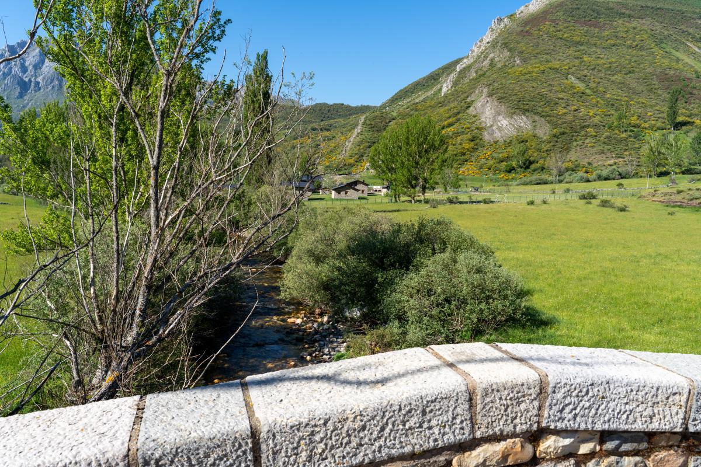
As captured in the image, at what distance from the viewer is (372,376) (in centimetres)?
210

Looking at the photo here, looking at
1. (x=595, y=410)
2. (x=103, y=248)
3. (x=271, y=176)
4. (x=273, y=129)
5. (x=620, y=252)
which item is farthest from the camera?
(x=271, y=176)

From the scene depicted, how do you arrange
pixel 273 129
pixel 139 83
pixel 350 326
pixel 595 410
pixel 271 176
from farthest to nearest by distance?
pixel 271 176
pixel 350 326
pixel 139 83
pixel 273 129
pixel 595 410

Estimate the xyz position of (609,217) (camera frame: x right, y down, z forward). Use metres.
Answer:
(16.77, -1.04, 26.98)

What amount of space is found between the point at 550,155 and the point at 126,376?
76866 millimetres

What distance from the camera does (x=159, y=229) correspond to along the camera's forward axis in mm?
2609

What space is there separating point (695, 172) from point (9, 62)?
253 feet

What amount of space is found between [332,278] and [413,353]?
7.83 meters

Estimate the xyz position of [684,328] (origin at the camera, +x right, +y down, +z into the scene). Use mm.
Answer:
(5700, 1631, 7117)

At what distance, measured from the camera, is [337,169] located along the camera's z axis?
13.4 feet

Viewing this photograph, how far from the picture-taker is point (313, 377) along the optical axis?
2.10 metres

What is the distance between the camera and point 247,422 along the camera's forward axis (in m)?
1.68

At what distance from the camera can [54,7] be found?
312 inches

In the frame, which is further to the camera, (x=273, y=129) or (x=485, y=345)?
(x=273, y=129)

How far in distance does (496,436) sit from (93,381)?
2.53m

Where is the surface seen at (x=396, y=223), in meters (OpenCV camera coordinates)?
(1.43, -0.30, 12.88)

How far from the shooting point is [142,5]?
277 cm

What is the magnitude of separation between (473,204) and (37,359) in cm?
3843

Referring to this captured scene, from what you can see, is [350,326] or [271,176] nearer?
[350,326]

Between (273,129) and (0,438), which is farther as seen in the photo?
(273,129)

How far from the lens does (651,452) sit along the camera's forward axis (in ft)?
7.31

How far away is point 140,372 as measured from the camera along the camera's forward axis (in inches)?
171

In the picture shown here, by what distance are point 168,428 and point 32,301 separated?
4.15 meters
